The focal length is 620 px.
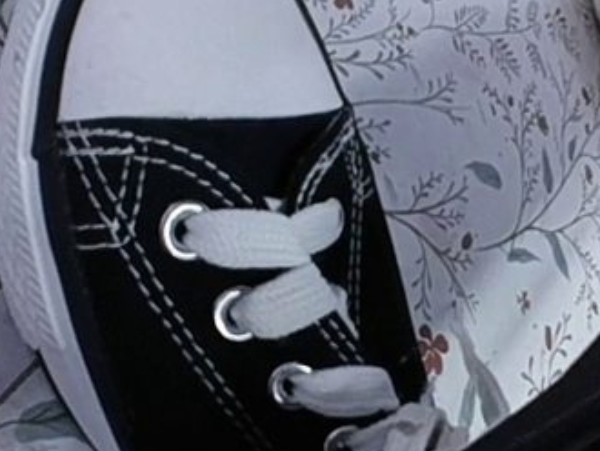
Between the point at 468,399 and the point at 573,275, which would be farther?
the point at 573,275

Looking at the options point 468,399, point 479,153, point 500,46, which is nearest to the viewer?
point 468,399

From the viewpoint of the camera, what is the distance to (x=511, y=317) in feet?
0.767

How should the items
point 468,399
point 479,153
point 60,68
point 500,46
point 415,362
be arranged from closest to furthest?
point 60,68, point 415,362, point 468,399, point 479,153, point 500,46

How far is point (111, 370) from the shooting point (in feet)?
0.313

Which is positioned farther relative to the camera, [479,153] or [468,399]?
[479,153]

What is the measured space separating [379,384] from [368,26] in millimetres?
136

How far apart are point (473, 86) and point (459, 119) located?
0.022 m

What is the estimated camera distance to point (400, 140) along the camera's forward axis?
0.676 feet

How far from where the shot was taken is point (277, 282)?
0.343 ft

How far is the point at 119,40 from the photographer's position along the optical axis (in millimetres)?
98

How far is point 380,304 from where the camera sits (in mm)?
145

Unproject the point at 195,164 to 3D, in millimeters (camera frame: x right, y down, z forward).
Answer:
(-17, -10, 99)

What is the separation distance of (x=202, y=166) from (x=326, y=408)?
0.047m

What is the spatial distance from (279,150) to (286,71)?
1.7 cm

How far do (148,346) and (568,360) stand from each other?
225 millimetres

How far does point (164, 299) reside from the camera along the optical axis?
0.098 m

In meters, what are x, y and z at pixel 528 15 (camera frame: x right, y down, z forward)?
(0.121, -0.115, 0.307)

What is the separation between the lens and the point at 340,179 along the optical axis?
5.23 inches

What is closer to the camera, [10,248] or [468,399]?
[10,248]

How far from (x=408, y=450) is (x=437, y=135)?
0.476ft

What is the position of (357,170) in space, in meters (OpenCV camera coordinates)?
(0.013, -0.012, 0.139)

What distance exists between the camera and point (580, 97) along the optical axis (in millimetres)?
337
